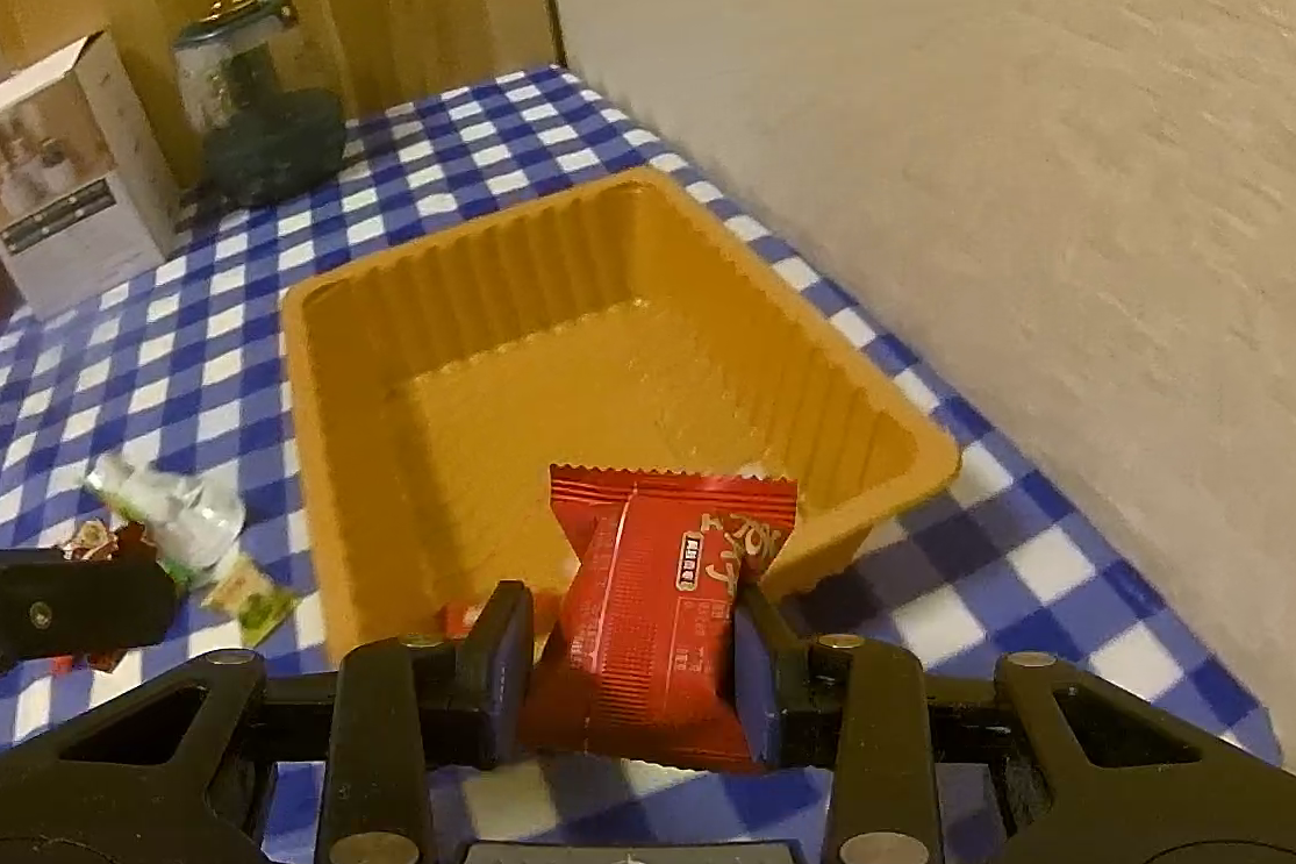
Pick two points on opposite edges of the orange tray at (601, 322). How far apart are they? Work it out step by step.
Real size ≈ 22.3 cm
Opposite edges: (298, 440), (867, 362)
Apparent size = √((867 − 298)² + (440 − 362)²) = 574 px
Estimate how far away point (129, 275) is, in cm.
61.1
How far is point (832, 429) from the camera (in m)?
0.33
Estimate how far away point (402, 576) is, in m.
0.32
